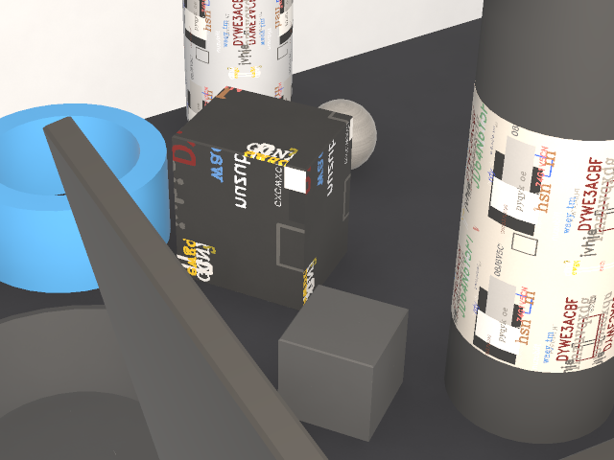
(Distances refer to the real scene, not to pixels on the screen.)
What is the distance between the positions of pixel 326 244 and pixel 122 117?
133 millimetres

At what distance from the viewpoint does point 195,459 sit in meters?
0.348

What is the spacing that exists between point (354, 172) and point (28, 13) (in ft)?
0.772

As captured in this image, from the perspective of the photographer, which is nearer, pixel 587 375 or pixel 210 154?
pixel 587 375

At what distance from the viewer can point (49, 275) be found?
0.633m

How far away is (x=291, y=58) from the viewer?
29.40 inches

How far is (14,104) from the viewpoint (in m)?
0.837

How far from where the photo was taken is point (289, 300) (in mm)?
630

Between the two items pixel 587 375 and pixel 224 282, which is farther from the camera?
pixel 224 282

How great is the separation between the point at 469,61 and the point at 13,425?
16.36 inches

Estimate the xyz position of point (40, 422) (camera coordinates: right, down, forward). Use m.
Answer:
(-0.113, 0.082, 0.559)

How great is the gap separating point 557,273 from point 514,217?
0.094 feet

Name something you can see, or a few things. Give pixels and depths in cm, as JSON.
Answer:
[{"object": "box", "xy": [262, 195], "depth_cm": 60.3}]

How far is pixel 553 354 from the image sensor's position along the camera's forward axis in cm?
53.1

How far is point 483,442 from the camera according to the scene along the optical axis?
0.560 metres

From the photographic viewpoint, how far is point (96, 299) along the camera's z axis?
0.636 m

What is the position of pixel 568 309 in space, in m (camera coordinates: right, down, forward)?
(0.103, 0.031, 0.518)
